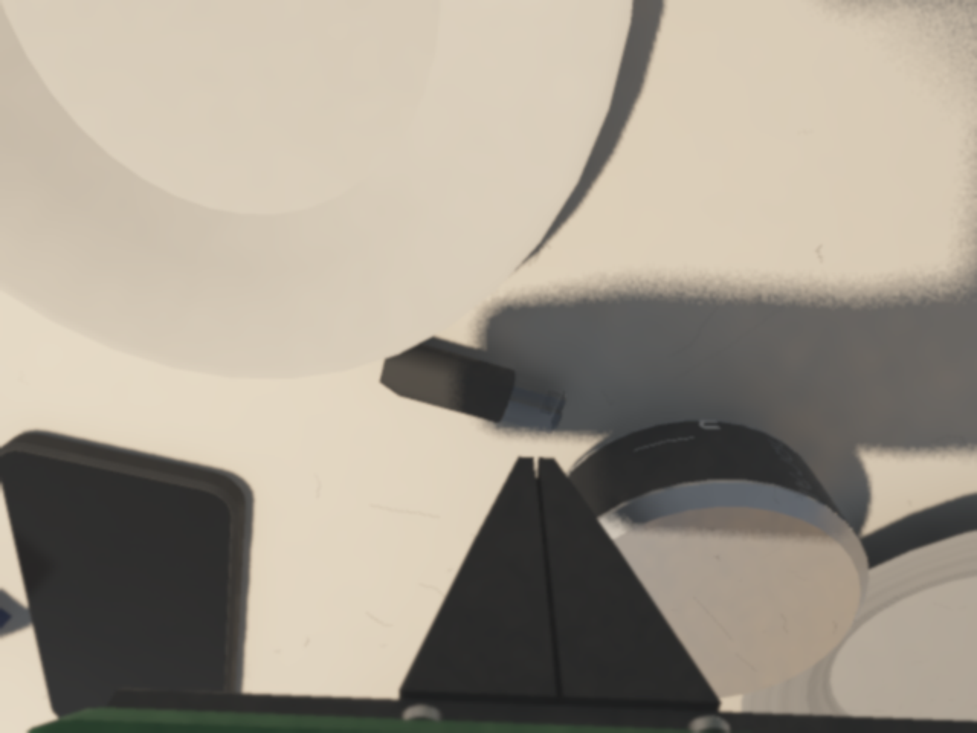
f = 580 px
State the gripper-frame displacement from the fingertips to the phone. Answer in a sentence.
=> Shift 0.135 m left, 0.069 m down and 0.035 m forward.
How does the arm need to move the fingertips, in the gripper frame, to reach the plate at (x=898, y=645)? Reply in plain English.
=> To get to the plate at (x=898, y=645): 0.134 m right, 0.098 m down and 0.034 m forward.
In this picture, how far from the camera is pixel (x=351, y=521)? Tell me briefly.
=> 0.192 m from the camera.
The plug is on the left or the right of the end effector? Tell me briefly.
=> Left, no doubt.
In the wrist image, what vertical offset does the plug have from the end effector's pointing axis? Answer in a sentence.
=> You need 0.008 m up.
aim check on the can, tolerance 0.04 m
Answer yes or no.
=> no
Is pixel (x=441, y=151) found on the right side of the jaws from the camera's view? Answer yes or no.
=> no
